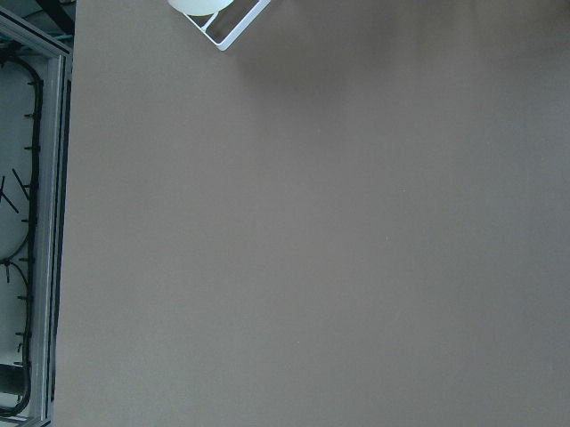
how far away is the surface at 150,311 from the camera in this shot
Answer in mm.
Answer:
Around 420 mm.
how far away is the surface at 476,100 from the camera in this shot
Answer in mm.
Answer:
Around 372 mm.
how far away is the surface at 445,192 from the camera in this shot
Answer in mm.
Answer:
Around 376 mm.
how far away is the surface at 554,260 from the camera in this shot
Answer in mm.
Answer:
Around 361 mm.
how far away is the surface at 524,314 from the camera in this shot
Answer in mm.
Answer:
Around 365 mm.
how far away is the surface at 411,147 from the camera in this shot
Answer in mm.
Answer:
Around 381 mm.
